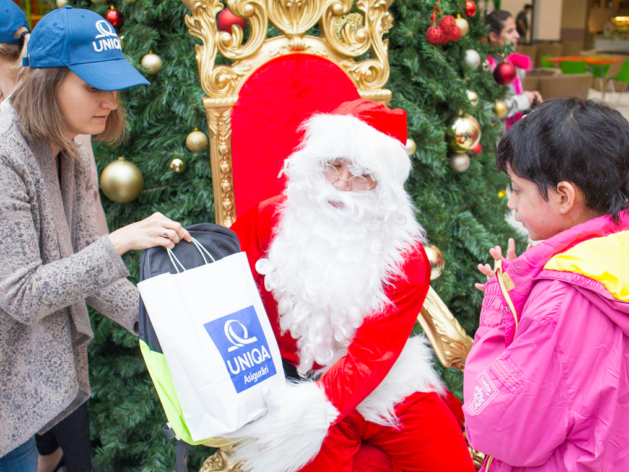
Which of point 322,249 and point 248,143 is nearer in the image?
point 322,249

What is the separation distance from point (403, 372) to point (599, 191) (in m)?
0.92

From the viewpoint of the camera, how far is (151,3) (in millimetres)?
2719

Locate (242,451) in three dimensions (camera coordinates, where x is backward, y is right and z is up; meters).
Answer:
(-1.95, -0.20, -0.59)

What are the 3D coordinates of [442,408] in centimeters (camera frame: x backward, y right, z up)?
(-212, 38, -51)

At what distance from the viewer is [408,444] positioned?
2.03 m

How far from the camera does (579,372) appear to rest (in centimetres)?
126

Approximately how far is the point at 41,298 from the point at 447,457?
3.88 ft

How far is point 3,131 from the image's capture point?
163 cm

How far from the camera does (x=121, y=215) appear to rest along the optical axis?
2915 mm

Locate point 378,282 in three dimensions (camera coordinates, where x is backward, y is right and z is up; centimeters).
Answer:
(-202, 18, -13)

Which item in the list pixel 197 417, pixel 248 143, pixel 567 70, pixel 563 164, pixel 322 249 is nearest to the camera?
pixel 563 164

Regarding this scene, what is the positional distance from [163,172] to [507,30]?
147 inches

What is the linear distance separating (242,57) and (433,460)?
1448mm

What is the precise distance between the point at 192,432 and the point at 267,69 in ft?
4.34

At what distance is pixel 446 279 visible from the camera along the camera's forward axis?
115 inches

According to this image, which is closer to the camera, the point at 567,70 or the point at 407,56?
the point at 407,56

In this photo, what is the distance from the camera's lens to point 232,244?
6.18 feet

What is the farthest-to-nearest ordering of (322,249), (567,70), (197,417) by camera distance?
1. (567,70)
2. (322,249)
3. (197,417)

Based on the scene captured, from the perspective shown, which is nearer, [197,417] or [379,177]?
[197,417]

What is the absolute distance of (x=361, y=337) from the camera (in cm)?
201

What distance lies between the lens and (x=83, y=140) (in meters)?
2.55

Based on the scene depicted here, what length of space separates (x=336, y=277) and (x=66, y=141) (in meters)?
0.78
